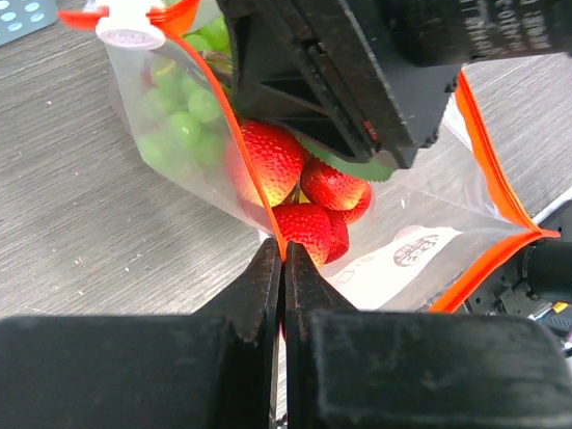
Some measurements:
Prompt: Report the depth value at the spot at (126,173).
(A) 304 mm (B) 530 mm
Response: A

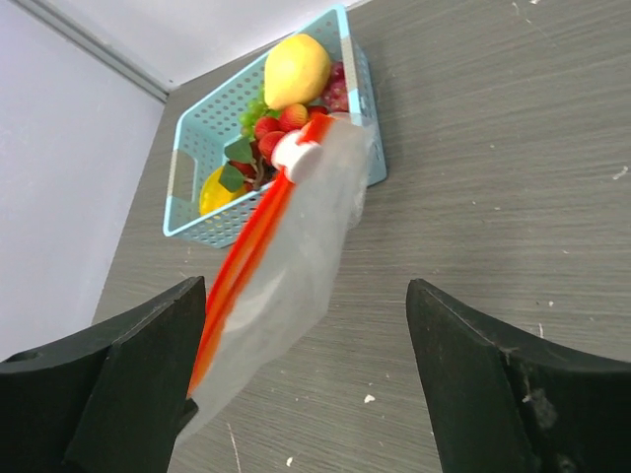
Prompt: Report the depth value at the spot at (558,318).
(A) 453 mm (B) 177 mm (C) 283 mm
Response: C

